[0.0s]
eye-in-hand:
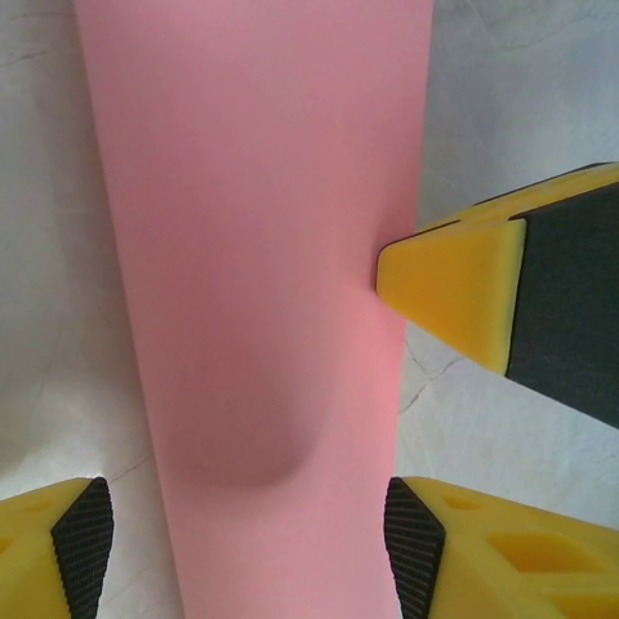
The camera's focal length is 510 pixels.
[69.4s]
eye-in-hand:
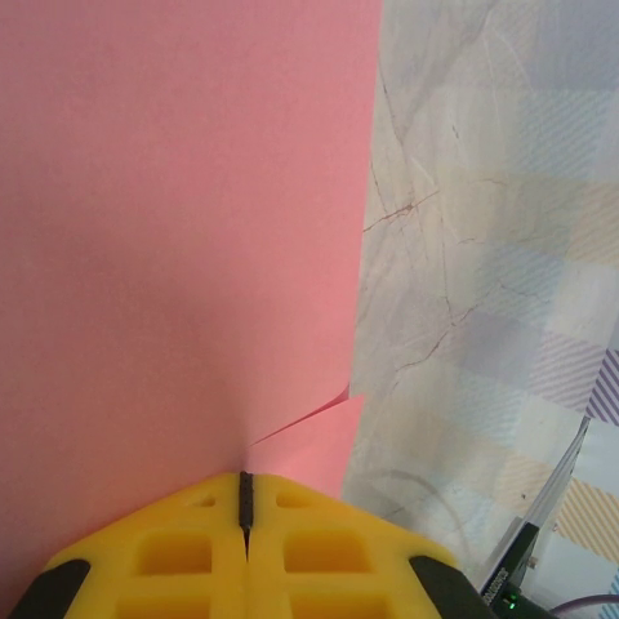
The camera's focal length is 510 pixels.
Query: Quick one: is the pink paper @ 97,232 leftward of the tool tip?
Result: yes
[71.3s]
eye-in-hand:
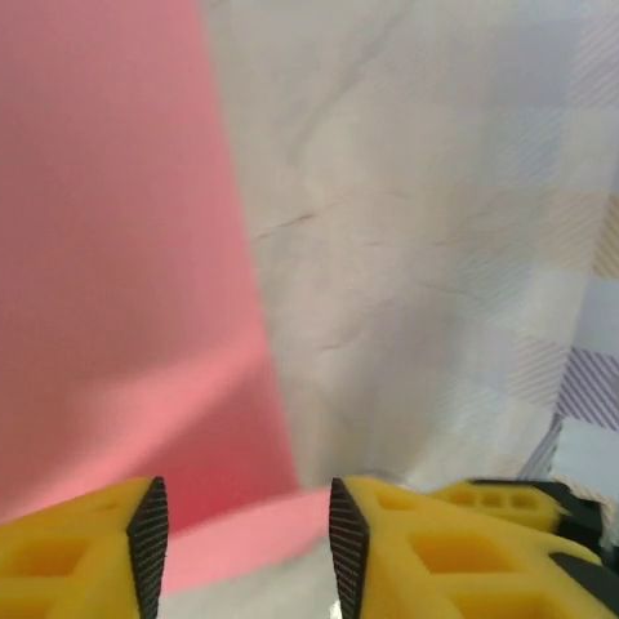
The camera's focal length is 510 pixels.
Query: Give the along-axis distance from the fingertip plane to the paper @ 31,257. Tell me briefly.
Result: Looks like 0.015m.
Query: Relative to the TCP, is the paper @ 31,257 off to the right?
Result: no
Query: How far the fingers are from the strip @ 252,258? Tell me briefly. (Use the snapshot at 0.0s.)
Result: I estimate 0.057m.
